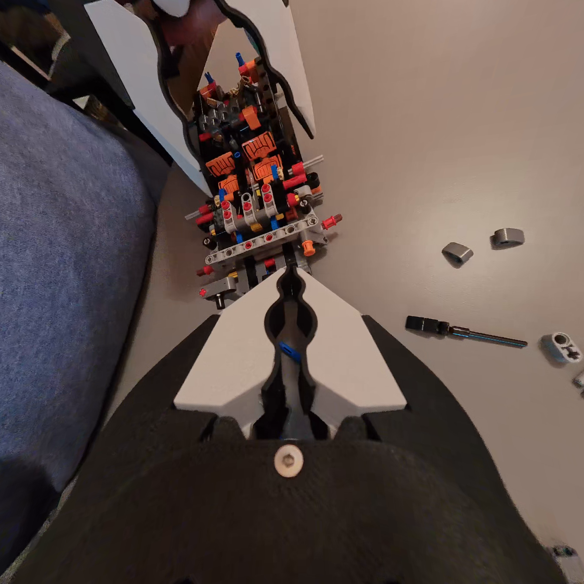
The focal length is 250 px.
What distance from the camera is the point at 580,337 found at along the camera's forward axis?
127mm

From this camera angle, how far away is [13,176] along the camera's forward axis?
157 mm

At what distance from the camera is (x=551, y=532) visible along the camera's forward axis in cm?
11.4

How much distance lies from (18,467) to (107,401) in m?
0.058

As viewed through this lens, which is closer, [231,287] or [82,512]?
[82,512]

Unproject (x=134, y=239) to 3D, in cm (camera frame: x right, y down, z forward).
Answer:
(-13.9, -4.7, 21.8)

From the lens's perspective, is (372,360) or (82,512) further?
(372,360)

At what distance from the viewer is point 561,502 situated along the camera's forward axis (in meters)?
0.115

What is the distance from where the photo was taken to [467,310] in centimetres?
14.6

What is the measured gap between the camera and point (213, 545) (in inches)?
1.54

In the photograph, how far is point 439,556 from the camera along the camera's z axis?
3.9cm

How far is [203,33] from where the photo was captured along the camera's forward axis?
0.554ft

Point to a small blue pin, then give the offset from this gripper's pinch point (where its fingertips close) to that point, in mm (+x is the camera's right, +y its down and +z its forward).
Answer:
(289, 349), offset (-2, 54, 15)

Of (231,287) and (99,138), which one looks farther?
(99,138)

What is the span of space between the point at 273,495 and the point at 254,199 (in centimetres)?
16.2

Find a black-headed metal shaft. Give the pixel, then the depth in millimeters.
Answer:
[464,331], 139 millimeters

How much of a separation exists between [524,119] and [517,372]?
0.162 meters

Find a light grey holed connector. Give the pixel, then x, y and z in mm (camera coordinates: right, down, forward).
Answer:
[561,346], at (135, 27, 123)

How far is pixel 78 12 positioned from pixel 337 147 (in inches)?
6.42

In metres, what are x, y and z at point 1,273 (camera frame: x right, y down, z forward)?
(-0.168, -0.011, 0.142)
